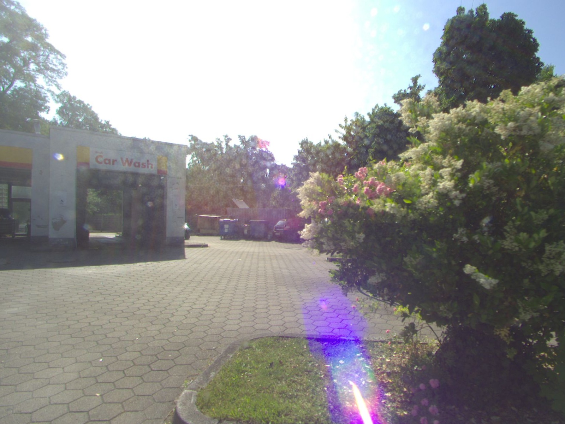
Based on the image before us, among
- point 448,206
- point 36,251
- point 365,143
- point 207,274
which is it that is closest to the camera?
point 448,206

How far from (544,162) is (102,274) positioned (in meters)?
8.20

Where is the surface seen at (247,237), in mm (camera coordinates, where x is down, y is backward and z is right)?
(1702, -24143, -2403)

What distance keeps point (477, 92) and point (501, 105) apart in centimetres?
18

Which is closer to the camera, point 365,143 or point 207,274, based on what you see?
point 207,274

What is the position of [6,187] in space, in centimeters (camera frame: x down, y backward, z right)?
(-142, -2171, -1663)

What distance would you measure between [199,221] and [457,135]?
28.9 m

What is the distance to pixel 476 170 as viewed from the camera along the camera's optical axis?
6.43 ft

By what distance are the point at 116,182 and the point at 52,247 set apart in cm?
547

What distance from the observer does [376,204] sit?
97.3 inches

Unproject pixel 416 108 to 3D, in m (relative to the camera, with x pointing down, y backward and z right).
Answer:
(-0.87, -3.00, 1.18)

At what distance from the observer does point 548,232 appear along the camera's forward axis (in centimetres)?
171

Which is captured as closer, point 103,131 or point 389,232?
point 389,232

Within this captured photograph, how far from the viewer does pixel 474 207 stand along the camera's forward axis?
2103 mm

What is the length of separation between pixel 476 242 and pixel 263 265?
766cm

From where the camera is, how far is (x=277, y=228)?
2316cm

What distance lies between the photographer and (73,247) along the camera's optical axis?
1246cm

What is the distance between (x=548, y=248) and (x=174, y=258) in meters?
9.86

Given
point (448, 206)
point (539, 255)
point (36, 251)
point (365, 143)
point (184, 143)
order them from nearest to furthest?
point (539, 255) → point (448, 206) → point (36, 251) → point (184, 143) → point (365, 143)

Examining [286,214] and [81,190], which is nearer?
[81,190]

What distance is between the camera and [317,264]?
9.72 meters

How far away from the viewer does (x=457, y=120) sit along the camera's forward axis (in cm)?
225

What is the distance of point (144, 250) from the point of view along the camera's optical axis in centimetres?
1229
